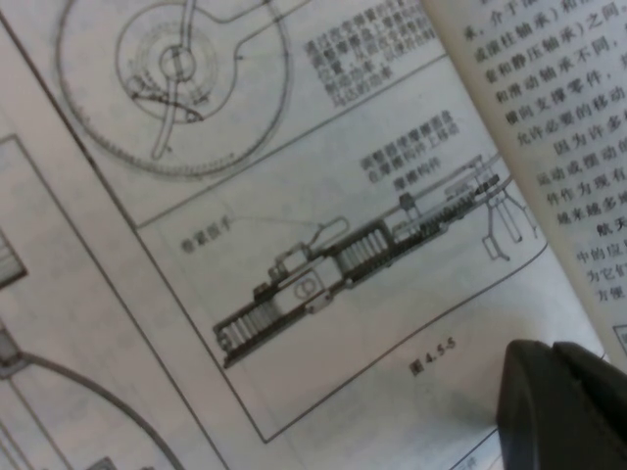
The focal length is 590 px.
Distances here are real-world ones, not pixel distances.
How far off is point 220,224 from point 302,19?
0.038 m

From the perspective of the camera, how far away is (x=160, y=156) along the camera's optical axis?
0.095 m

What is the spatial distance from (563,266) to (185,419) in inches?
3.26

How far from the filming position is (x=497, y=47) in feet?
0.356

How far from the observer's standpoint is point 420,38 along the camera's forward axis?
0.355ft

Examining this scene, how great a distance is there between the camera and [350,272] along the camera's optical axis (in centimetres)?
10.3

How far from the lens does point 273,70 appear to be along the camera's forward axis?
0.100m

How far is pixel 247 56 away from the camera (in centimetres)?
9.9

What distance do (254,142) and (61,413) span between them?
0.170ft

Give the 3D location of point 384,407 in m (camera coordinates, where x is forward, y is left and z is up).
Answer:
(0.104, -0.013, -0.029)

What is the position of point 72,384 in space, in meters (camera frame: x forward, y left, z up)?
(0.091, 0.036, -0.022)

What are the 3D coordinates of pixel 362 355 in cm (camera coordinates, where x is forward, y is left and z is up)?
(10.3, -0.9, -2.0)

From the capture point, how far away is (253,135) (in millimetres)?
98

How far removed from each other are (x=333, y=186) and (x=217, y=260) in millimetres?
24

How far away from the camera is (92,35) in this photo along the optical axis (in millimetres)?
92

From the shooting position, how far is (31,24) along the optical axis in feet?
0.295

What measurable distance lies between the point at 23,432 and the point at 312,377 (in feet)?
0.148
